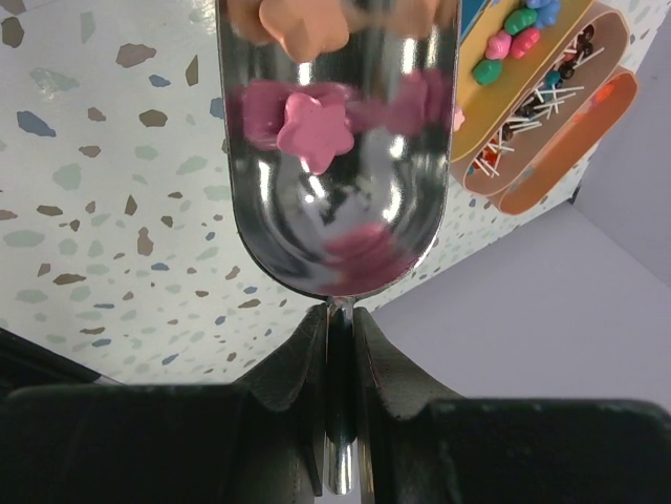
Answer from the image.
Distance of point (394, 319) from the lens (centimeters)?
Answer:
Approximately 68cm.
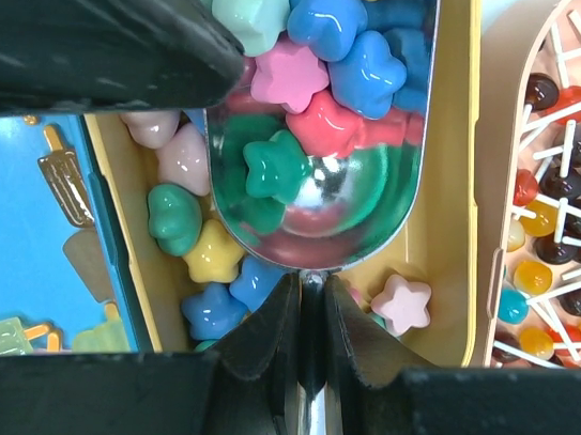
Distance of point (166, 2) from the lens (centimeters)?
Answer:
Approximately 4cm.
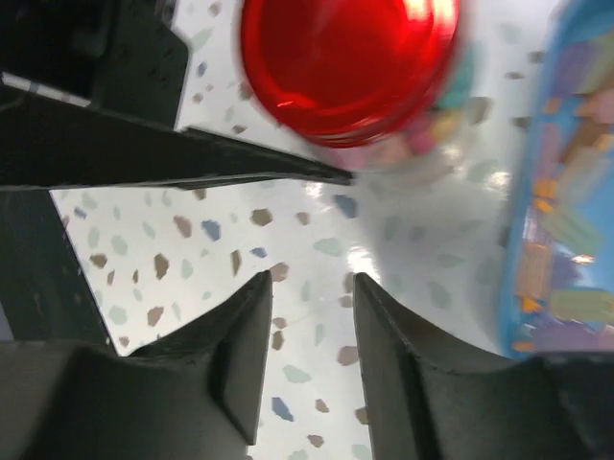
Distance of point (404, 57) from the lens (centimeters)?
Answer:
Approximately 9cm.
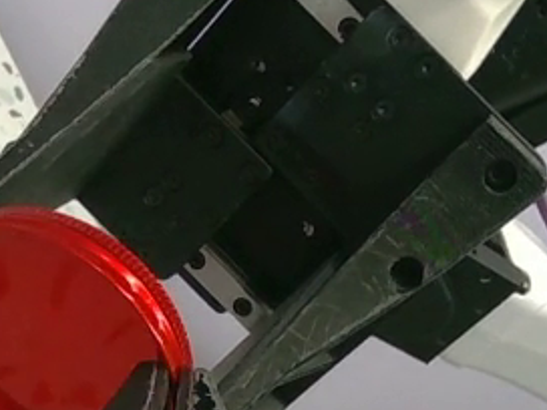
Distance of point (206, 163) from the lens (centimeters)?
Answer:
Approximately 22cm.
